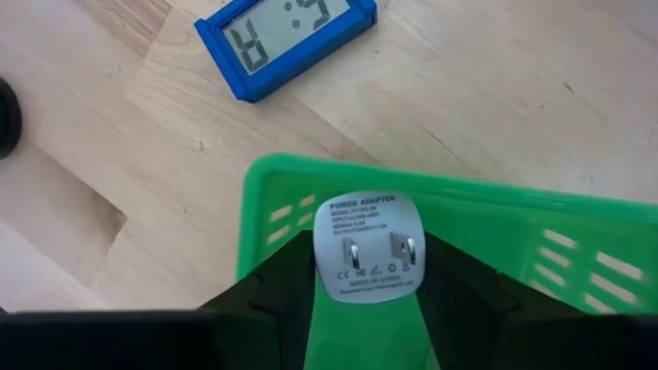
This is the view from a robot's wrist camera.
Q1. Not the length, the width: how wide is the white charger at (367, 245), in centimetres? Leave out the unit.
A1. 3.0

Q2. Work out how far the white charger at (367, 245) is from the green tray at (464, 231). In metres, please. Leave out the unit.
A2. 0.068

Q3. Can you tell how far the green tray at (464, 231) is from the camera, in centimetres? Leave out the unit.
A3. 13.8

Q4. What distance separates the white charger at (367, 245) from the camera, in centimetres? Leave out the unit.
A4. 8.7

